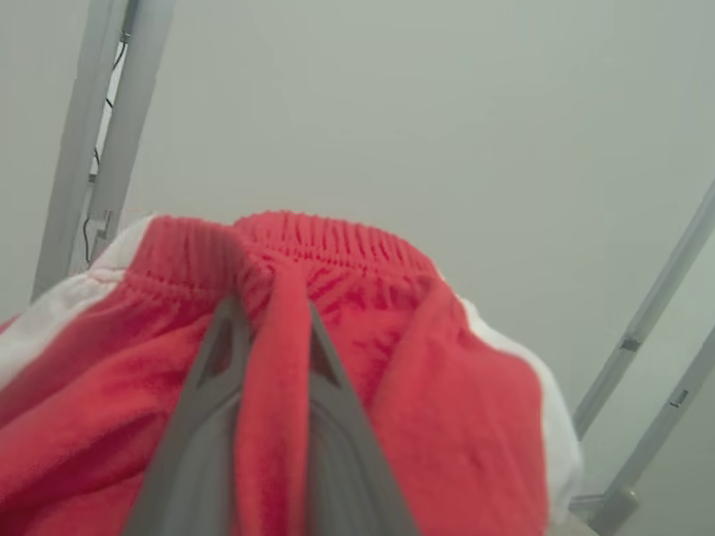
**Camera-to-spot at pixel (608, 82) range?**
78.6 centimetres

**Tell me how far into the scene the spot at pixel (140, 115) sits, measured from the camera.**
50.2 centimetres

**I need to know: is the spot at pixel (335, 11) over 130 centimetres from the camera? True or false?**
False

**Distance of the spot at pixel (540, 121) from camera < 40 centimetres? True or false?**
False

**Is the spot at pixel (702, 171) or is the spot at pixel (656, 86) the farther one from the camera?**
The spot at pixel (702, 171)

**What's the range from the camera to the spot at pixel (704, 416)?**
94.7 centimetres

**Estimate the true distance between the spot at pixel (608, 82) and the spot at pixel (704, 416).**
59.2 centimetres

